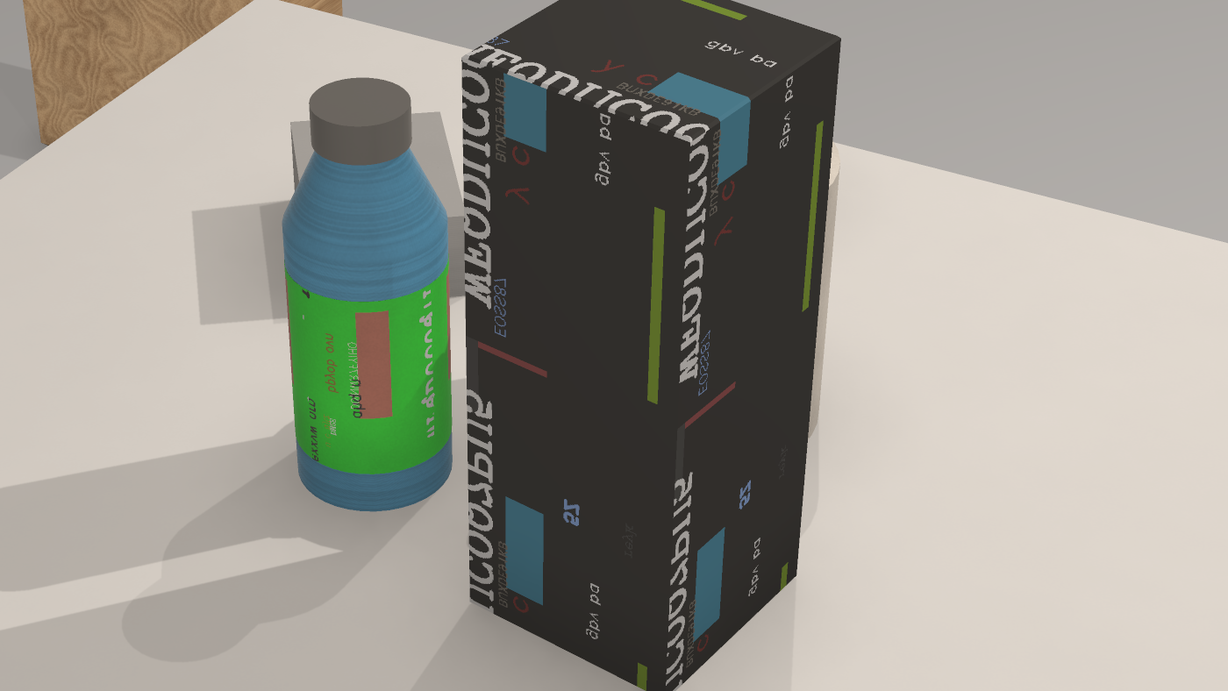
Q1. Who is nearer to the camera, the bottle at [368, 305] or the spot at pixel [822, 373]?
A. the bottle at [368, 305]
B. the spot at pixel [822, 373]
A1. A.

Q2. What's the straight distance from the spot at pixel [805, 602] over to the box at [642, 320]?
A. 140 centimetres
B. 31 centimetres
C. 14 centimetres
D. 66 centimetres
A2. C.

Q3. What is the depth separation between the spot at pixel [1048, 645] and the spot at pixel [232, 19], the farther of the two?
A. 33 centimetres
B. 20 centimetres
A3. A.

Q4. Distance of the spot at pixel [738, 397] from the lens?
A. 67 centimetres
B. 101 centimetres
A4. A.

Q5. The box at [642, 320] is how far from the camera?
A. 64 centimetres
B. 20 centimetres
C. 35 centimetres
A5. A.

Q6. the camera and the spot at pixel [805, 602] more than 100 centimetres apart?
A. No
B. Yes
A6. A.

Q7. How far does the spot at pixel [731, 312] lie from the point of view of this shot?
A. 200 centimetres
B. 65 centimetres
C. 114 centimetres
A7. B.

